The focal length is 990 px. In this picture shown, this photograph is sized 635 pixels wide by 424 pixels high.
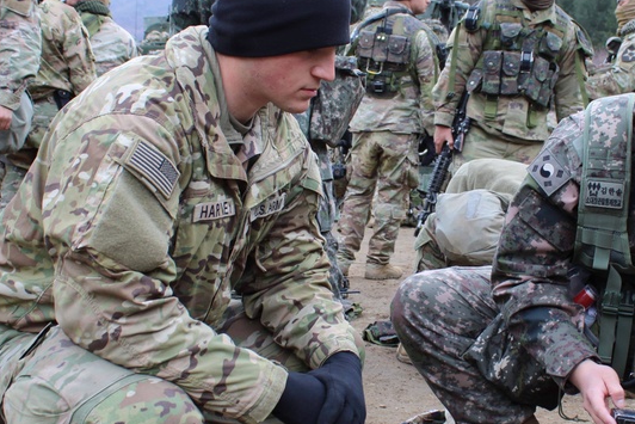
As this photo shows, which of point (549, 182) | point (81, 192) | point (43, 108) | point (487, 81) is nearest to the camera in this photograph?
point (81, 192)

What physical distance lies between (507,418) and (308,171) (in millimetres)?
904

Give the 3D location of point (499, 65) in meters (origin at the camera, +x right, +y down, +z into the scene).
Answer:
(1.07, -0.87, 5.79)

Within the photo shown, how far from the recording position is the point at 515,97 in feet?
19.1

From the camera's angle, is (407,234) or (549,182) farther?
(407,234)

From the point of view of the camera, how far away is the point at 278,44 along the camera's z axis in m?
2.22

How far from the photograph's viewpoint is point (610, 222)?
2.56m

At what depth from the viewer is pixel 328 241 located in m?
5.28

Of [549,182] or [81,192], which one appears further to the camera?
[549,182]

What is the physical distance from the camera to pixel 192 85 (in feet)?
7.41

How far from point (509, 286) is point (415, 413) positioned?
1.28m

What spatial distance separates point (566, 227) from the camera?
2.64m

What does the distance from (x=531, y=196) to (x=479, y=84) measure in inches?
130

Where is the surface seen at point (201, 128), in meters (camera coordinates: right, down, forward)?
(-0.26, -0.19, 2.25)

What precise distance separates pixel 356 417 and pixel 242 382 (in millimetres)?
277

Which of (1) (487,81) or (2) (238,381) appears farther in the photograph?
(1) (487,81)

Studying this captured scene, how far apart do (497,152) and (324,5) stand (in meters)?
3.92

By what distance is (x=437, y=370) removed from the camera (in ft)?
9.19

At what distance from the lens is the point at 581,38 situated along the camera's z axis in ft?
19.4

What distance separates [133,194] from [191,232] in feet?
0.83

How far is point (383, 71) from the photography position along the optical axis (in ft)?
23.5

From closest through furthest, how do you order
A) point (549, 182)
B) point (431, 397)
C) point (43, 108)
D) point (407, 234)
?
point (549, 182), point (431, 397), point (43, 108), point (407, 234)

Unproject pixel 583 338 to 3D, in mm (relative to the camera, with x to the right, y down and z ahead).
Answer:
(684, 326, 2489)
